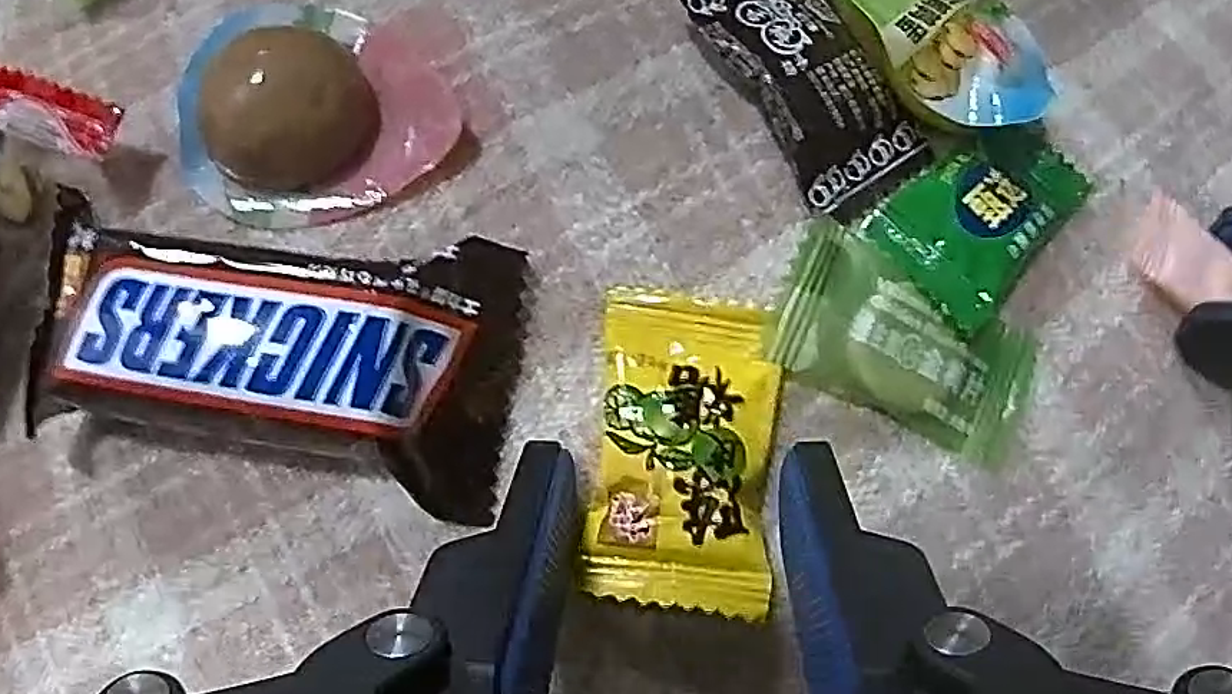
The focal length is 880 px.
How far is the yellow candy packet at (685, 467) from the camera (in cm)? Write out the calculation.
Actual size ≈ 4.7 cm
Opposite edges: (673, 610), (701, 299)
Apparent size = √((701 − 673)² + (610 − 299)²) = 312 px
Distance from the camera = focal length × actual size ÷ apparent size = 880 × 4.7 ÷ 312 = 13.3 cm
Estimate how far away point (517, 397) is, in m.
0.132
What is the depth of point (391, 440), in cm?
11.3
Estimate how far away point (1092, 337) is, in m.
0.150
